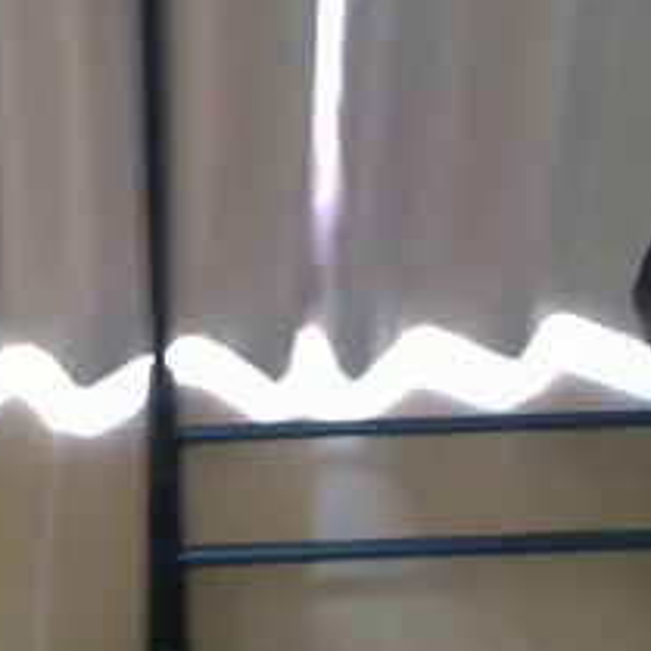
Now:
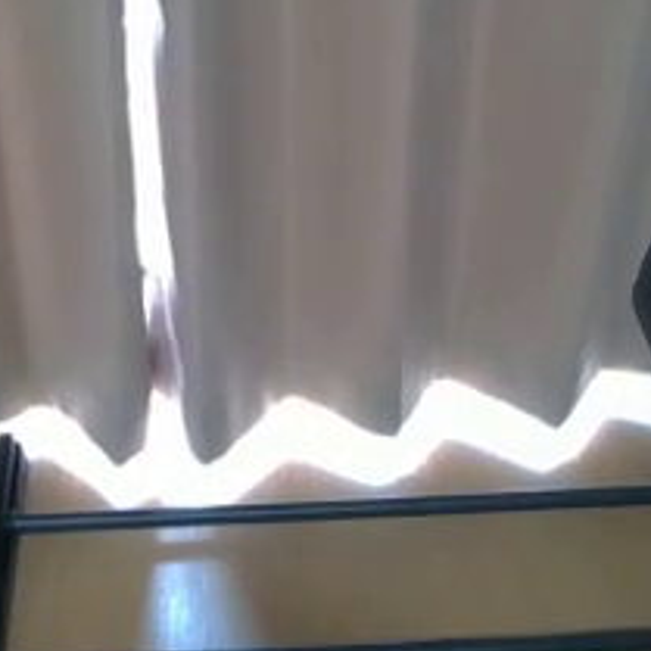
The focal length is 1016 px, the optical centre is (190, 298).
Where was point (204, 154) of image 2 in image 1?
[378, 91]
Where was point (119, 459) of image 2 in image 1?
[274, 376]
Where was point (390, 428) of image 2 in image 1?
[515, 352]
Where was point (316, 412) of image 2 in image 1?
[446, 338]
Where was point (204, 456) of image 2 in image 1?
[350, 373]
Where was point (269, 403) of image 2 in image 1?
[405, 330]
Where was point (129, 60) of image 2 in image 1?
[321, 3]
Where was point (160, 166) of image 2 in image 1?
[338, 102]
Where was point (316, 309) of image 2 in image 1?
[456, 242]
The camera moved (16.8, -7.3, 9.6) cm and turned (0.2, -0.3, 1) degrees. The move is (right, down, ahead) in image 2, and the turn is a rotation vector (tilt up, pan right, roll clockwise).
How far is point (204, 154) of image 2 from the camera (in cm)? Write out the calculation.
Same point in image 1: (378, 91)
Lens distortion: small
Corrected for the turn = (378, 91) rotated by (-0.2, 0.3, -1) degrees = (380, 91)
Disparity in x = 380 − 204 = 176 px
Pixels from centre = 380 − 190 = 190 px
Depth = (focal length × move right − pixels from centre × move ahead) / disparity = (1016 × 16.8 − 190 × 9.6) / 176 = (17068.8 − 1824) / 176 = 15244.8 / 176 = 86.6 cm
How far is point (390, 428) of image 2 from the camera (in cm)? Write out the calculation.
Same point in image 1: (515, 352)
Lens distortion: small
Corrected for the turn = (515, 352) rotated by (-0.2, 0.3, -1) degrees = (522, 350)
Disparity in x = 522 − 390 = 132 px
Pixels from centre = 522 − 190 = 332 px
Depth = (focal length × move right − pixels from centre × move ahead) / disparity = (1016 × 16.8 − 332 × 9.6) / 132 = (17068.8 − 3187.2) / 132 = 13881.6 / 132 = 105.2 cm
